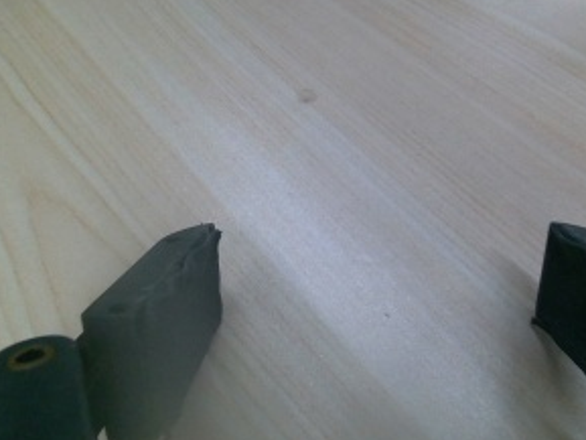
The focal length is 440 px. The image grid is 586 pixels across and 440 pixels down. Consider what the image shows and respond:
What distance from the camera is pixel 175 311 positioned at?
0.075 meters

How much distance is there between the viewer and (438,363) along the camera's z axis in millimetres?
97

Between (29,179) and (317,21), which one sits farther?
(317,21)

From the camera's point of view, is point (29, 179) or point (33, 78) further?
point (33, 78)

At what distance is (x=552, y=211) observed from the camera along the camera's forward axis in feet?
0.368

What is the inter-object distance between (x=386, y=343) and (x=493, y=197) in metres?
0.051

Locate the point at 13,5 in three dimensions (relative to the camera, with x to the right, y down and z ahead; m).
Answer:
(-0.107, -0.083, 0.182)

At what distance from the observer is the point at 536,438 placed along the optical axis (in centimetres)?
8.7

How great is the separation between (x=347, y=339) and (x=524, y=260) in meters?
0.049

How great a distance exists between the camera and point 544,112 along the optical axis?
5.08 inches

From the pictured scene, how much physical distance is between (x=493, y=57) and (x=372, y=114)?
0.161ft

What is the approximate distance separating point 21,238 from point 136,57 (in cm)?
7.3

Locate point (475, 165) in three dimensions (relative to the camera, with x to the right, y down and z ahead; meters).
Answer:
(0.053, -0.016, 0.122)

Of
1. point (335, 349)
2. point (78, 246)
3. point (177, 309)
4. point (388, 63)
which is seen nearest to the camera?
point (177, 309)

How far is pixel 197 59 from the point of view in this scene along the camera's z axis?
0.512 ft

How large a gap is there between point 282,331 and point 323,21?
114mm

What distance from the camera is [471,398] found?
0.303ft

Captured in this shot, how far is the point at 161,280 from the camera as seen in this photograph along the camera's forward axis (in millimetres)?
71

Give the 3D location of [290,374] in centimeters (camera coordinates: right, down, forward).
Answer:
(0.0, 3.5, 10.0)

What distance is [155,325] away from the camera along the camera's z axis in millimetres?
67

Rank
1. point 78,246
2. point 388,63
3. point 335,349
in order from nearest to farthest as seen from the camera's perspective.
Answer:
point 335,349 < point 78,246 < point 388,63

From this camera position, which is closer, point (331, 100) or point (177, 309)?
point (177, 309)

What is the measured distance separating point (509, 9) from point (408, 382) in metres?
0.139
